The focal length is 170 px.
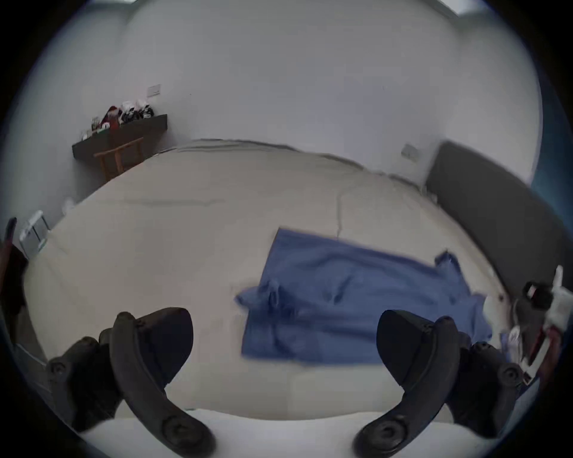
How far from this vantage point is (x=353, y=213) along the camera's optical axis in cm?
49.3

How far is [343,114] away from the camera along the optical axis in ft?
3.129

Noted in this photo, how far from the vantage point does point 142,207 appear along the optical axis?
15.25 inches

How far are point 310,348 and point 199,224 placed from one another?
1.126 ft

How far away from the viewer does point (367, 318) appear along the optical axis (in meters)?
0.241

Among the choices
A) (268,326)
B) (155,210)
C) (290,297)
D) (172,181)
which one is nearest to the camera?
(268,326)

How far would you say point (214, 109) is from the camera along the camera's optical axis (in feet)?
3.245

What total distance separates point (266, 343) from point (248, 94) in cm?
133.6

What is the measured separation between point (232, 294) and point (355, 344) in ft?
0.690

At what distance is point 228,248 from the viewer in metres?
0.328

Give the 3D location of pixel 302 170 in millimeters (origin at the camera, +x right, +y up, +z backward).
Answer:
(69, 260, -711)

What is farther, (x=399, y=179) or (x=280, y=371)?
(x=399, y=179)

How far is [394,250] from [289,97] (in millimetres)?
1122

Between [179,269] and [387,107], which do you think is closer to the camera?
[179,269]

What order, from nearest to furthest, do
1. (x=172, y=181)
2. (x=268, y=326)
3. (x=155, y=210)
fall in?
(x=268, y=326) → (x=155, y=210) → (x=172, y=181)

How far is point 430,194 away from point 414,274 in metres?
0.913

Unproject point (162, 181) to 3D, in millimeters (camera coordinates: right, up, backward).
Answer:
(-469, 182, -516)

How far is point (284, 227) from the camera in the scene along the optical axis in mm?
400

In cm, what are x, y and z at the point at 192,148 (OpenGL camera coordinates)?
(-58.1, 50.7, -87.0)

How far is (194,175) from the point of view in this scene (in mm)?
569

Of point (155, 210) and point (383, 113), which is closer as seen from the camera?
point (155, 210)

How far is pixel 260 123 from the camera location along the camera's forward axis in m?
1.054

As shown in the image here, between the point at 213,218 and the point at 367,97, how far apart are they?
1225mm
